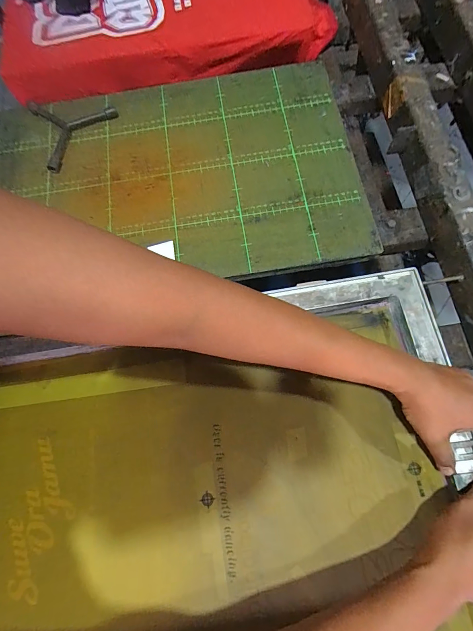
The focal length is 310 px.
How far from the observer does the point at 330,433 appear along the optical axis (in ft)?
1.247

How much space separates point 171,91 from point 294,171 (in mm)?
280

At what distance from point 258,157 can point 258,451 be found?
0.448 m

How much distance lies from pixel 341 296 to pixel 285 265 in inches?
3.73

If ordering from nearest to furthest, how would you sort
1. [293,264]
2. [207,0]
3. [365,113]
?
[293,264]
[365,113]
[207,0]

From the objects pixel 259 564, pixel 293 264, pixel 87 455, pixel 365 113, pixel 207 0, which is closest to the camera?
pixel 259 564

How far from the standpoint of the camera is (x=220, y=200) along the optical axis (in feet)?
1.633

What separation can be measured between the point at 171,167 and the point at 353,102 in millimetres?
366

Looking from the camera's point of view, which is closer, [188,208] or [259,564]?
[259,564]

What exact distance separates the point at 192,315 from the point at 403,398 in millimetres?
241

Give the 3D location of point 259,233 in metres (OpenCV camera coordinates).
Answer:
(0.034, -0.122, 0.483)

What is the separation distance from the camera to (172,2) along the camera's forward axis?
67.0 centimetres

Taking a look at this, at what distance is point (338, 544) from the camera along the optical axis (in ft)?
1.109

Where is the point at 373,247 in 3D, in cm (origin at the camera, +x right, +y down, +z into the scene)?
(19.9, -9.7, 46.2)

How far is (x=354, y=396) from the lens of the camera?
391 mm

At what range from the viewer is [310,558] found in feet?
1.098

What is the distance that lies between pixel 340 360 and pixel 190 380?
198 millimetres

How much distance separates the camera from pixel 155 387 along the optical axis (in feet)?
1.341

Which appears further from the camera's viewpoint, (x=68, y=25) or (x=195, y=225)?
(x=68, y=25)

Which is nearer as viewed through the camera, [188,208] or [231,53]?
[188,208]

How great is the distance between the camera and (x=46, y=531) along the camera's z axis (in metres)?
0.355

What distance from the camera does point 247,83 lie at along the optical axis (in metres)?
0.589

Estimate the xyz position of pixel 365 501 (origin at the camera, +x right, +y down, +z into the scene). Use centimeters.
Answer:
(14.8, 21.5, 35.2)
